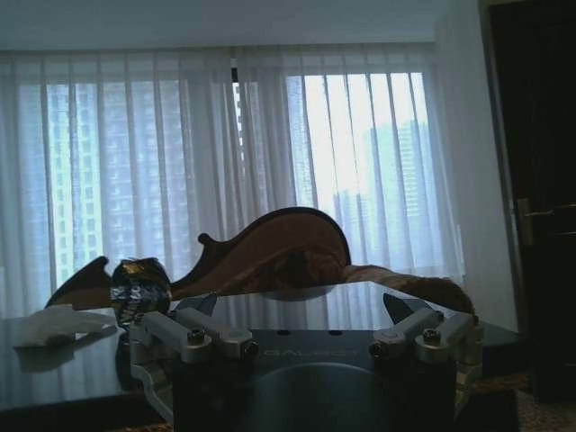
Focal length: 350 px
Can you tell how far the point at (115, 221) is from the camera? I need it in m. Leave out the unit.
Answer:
2.43
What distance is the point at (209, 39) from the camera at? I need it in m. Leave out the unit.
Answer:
2.32
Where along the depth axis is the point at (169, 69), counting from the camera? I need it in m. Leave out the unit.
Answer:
2.56
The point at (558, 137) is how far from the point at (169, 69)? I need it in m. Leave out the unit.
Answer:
2.44
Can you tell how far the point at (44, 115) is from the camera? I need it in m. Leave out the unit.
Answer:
2.42
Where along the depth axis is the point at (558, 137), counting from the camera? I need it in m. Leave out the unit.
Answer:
1.71
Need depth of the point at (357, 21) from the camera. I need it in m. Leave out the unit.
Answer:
2.23
